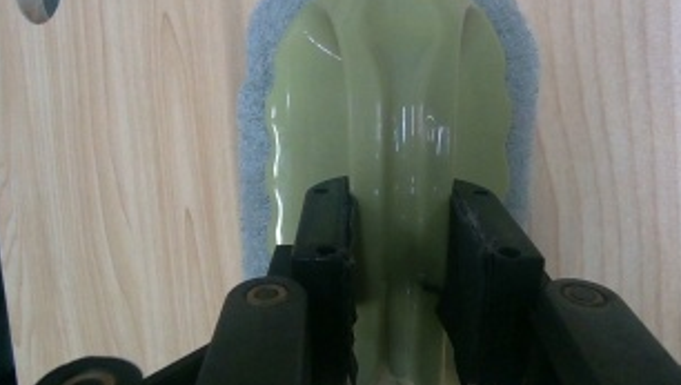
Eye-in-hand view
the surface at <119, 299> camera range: 28.4 cm
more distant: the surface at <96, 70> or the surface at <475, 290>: the surface at <96, 70>
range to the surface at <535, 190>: 16.6 cm
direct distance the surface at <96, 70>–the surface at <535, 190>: 24.0 cm
